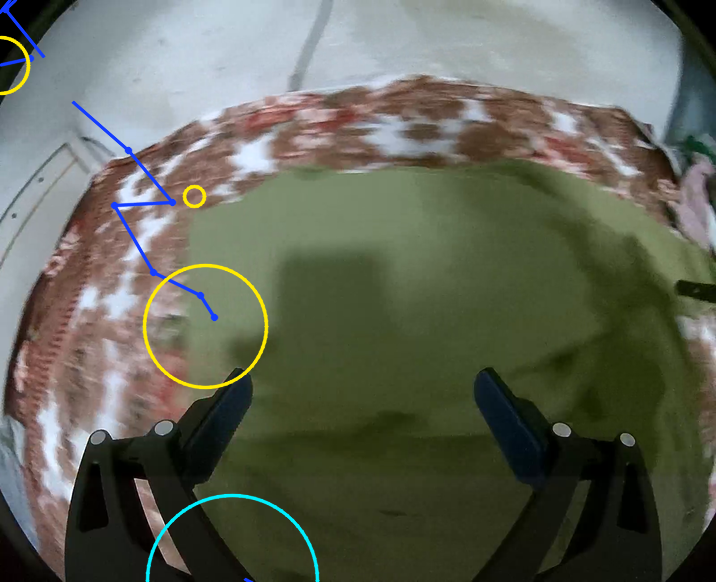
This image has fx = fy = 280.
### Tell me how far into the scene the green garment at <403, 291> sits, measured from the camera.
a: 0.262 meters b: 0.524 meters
a

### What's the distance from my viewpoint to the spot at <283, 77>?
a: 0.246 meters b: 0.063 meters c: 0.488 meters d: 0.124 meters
c

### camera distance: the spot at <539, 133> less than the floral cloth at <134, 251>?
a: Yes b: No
b

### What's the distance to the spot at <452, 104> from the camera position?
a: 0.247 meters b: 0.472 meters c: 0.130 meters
b

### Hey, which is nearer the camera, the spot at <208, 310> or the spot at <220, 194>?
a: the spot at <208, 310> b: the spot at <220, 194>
a

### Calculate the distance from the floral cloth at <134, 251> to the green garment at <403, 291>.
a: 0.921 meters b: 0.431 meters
b

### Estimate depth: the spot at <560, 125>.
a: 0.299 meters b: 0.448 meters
b

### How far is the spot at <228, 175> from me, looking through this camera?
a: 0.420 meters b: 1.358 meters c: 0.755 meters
a

